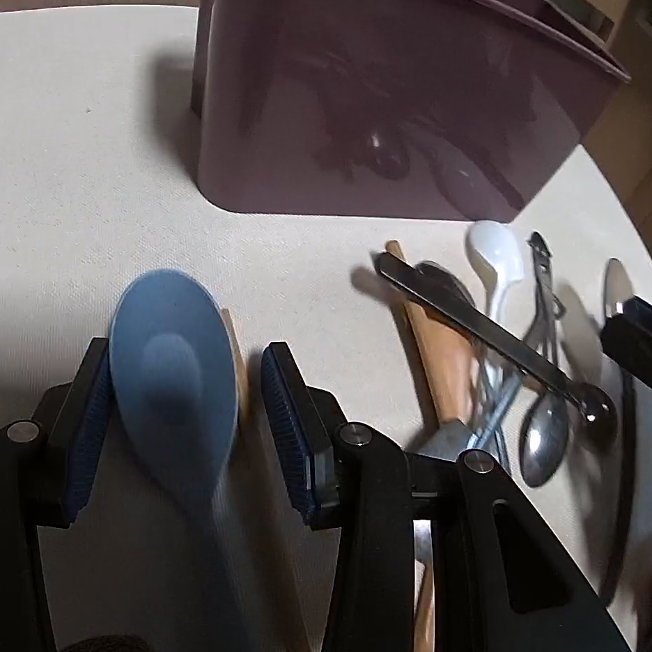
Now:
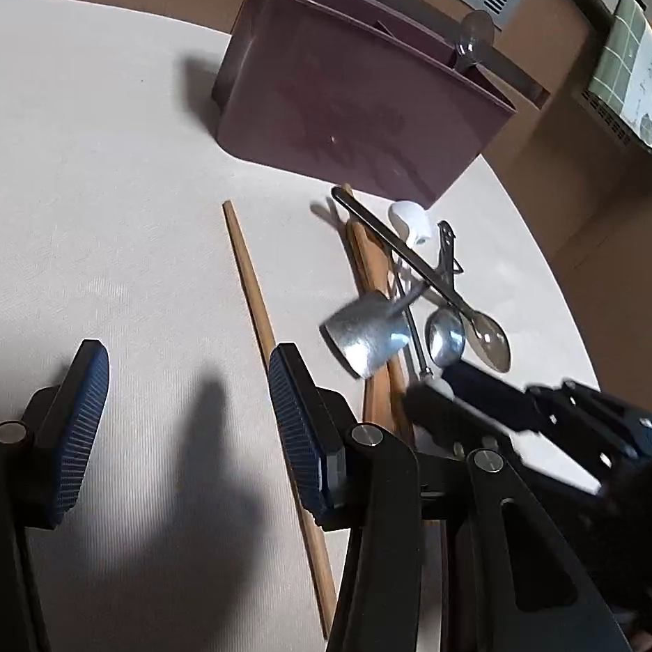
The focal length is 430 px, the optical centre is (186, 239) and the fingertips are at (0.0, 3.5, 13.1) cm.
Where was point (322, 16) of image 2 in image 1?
out of view
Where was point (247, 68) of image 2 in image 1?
[216, 61]
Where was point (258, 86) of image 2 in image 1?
[244, 80]
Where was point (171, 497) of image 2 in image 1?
out of view
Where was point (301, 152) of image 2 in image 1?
[327, 172]
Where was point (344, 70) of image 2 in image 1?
[364, 30]
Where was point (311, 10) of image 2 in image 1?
out of view
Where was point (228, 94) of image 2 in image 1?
[202, 106]
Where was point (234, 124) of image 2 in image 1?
[219, 153]
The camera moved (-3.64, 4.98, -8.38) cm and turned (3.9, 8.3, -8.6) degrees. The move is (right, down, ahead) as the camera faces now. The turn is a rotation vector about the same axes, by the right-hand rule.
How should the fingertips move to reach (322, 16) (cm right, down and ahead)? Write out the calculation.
Match in image 1: out of view, so can't triangulate
Estimated depth ≈ 17.9 cm
Right of the camera ≈ 6.5 cm
Down from the camera ≈ -10.7 cm
Offset = (right, down, depth) − fingertips = (6.5, -10.7, 17.9) − (0.0, 3.5, 13.1) = (6.5, -14.2, 4.8) cm
Between the fingers? no
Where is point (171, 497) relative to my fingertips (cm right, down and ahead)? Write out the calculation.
Match in image 1: out of view, so can't triangulate
Estimated depth ≈ 12.4 cm
Right of the camera ≈ -0.5 cm
Down from the camera ≈ 8.6 cm
Offset = (right, down, depth) − fingertips = (-0.5, 8.6, 12.4) − (0.0, 3.5, 13.1) = (-0.5, 5.1, -0.7) cm
Between the fingers? no
